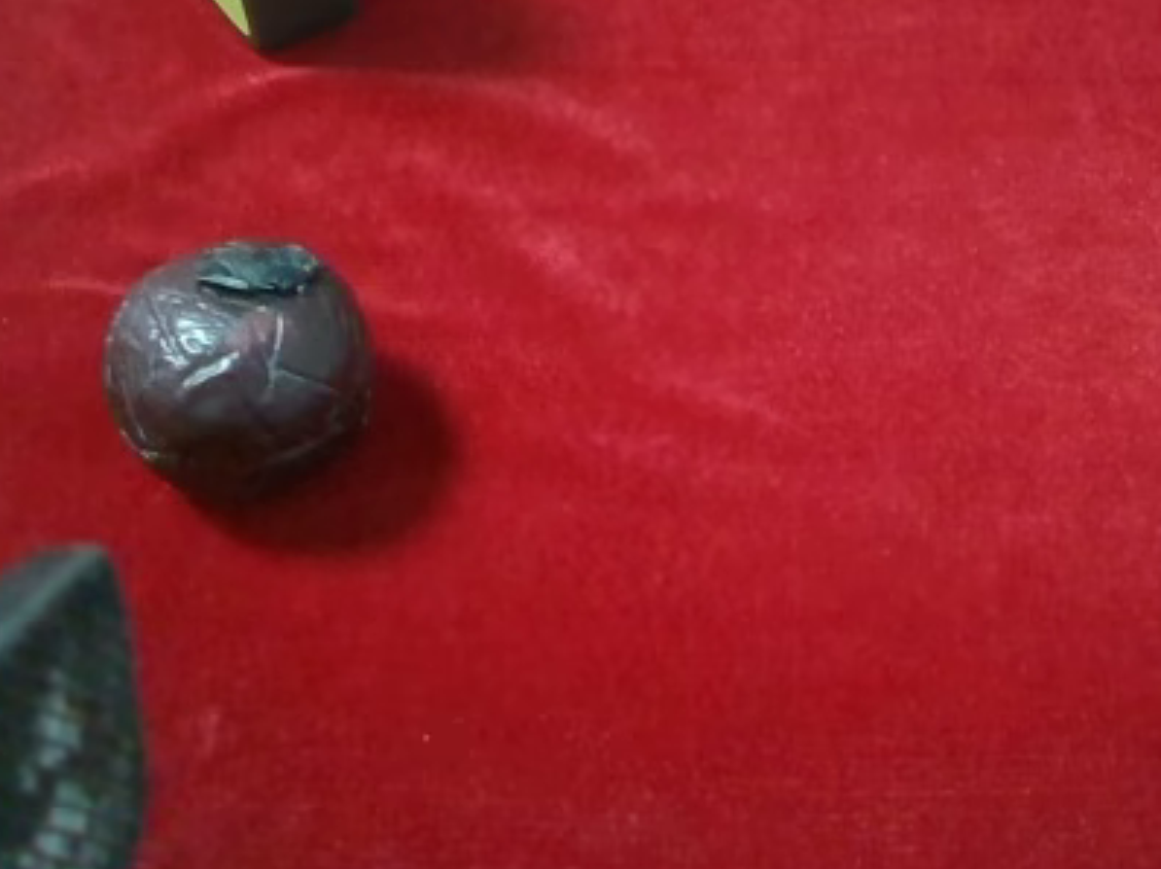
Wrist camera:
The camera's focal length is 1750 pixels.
Input: To grasp the fruit, what opening width is needed in centimeters? Reply in plain English.
Output: Probably around 5.6 cm.
Input: From this vantage point, how far off is the fruit in centimeters? Reply in plain English.
Output: The depth is 38.5 cm.
